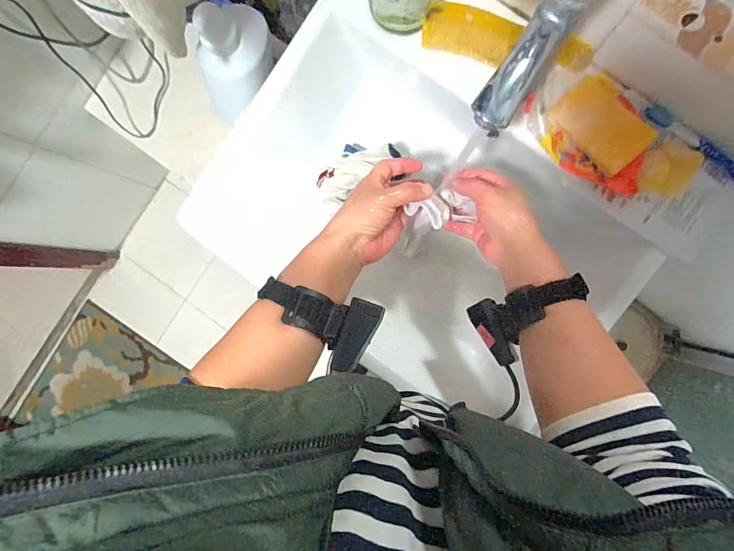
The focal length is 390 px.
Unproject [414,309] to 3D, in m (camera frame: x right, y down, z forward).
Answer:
(0.073, 0.052, 0.571)

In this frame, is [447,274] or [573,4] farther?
[447,274]

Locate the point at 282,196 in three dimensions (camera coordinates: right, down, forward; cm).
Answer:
(-12.0, -11.3, 57.3)

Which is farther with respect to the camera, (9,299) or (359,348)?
(9,299)

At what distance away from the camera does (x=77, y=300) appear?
1300mm

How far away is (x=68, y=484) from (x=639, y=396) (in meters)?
0.340

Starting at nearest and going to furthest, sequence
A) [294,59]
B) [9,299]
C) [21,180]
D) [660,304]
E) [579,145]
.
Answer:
[579,145] < [294,59] < [21,180] < [660,304] < [9,299]

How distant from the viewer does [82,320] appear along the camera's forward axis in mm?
1310

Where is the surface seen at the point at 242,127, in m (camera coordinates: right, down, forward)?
(-0.159, -0.190, 0.521)

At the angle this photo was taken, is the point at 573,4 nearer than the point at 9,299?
Yes

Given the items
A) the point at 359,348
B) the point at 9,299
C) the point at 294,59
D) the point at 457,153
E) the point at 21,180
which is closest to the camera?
the point at 359,348

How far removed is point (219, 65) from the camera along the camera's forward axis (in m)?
0.625

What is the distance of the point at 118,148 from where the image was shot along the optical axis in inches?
43.87

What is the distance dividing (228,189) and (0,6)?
566 mm

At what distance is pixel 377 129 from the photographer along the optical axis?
569mm

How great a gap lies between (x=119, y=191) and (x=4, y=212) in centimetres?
30.4

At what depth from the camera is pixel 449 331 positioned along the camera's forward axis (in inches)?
22.21

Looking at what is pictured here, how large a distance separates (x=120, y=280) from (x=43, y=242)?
0.904 feet

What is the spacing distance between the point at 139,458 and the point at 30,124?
103.7 cm

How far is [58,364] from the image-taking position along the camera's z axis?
1.307 meters

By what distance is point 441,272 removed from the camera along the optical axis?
56.9cm

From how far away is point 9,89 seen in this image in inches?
31.48

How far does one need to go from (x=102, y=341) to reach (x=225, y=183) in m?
1.113
